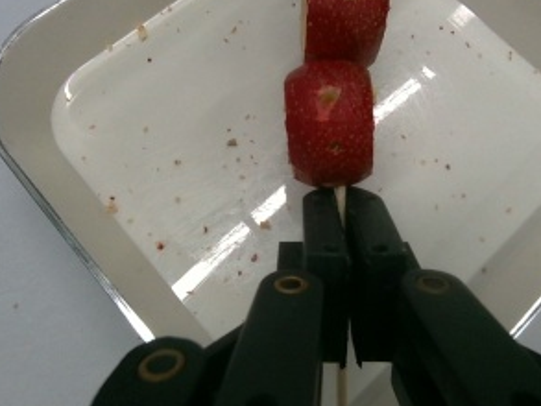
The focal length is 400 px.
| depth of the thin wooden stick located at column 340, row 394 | 8.8 centimeters |
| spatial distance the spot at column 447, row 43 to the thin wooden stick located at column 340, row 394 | 11.4 centimeters |
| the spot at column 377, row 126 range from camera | 12.4 centimeters |
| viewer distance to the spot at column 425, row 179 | 11.9 centimeters |
